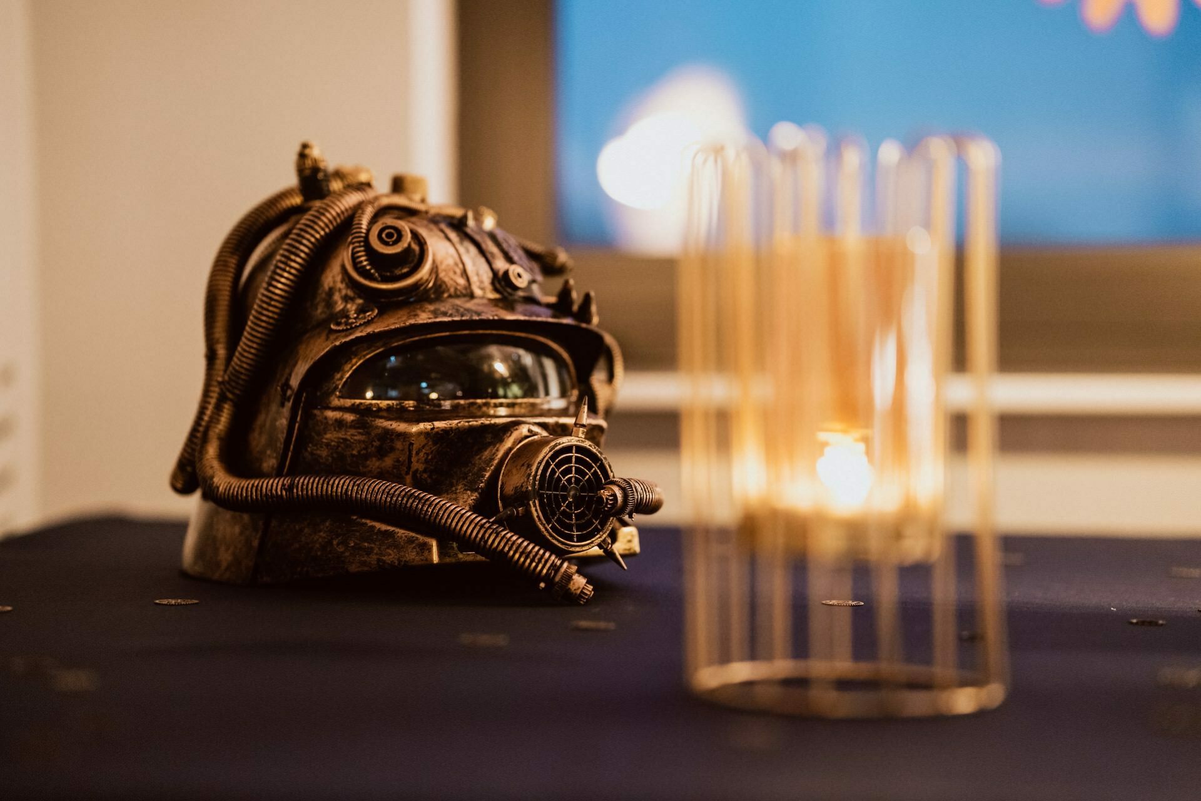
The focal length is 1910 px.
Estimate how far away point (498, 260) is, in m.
1.129
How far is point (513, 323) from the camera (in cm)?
109.7
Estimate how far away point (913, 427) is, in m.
0.834
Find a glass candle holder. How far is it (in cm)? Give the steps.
Position in the image: (837, 427)
Edge pixels: (823, 133), (847, 714)
Span in the image = √((847 − 823)² + (714 − 133)²) = 581 px
Physical span ≈ 25.5 cm
Distance from the camera = focal length × physical span / span in the image = 1910 × 25.5 / 581 = 83.8 cm
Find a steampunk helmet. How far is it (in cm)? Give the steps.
Position in the image: (399, 395)
Edge pixels: (208, 312), (658, 507)
Span in the image = √((658 − 208)² + (507 − 312)²) = 490 px
Physical span ≈ 27.7 cm
Distance from the camera = focal length × physical span / span in the image = 1910 × 27.7 / 490 = 108.0 cm
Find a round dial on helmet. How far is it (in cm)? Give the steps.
Position in the image: (557, 492)
Edge pixels: (525, 441), (592, 547)
Span in the image = √((592 − 525)² + (547 − 441)²) = 125 px
Physical span ≈ 6.7 cm
Distance from the camera = focal length × physical span / span in the image = 1910 × 6.7 / 125 = 102.4 cm
